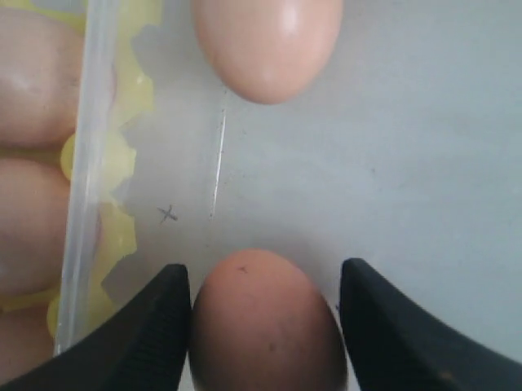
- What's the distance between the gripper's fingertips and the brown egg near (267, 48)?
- About 6.9 centimeters.
